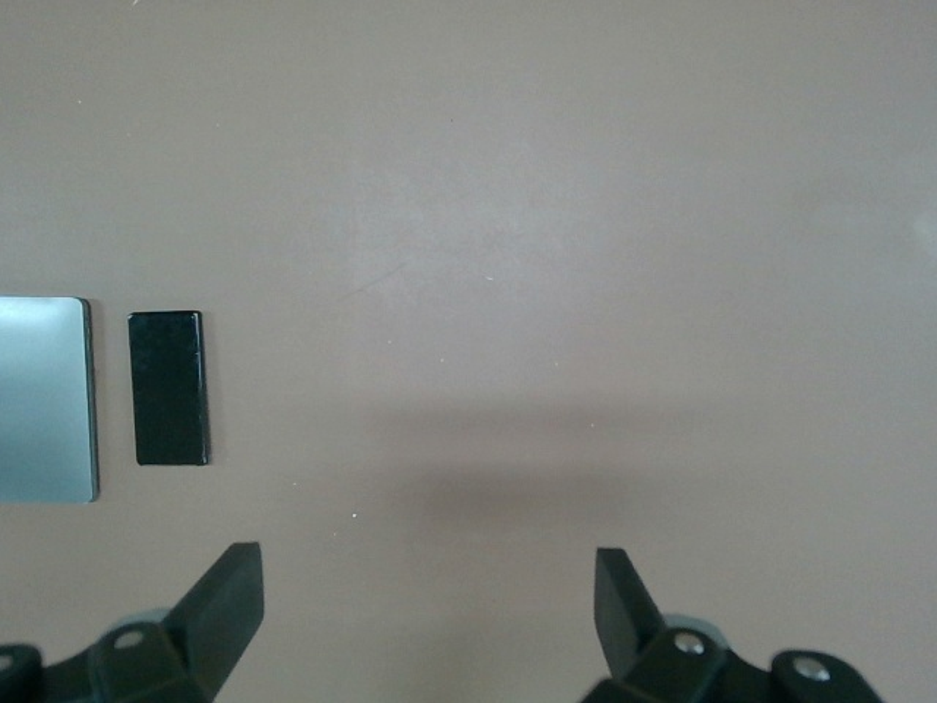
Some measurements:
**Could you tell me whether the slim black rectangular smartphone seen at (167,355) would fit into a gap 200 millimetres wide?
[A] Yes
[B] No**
A

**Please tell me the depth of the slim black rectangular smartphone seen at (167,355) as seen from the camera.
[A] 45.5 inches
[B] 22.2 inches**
B

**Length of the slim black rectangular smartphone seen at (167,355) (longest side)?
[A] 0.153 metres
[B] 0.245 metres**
A

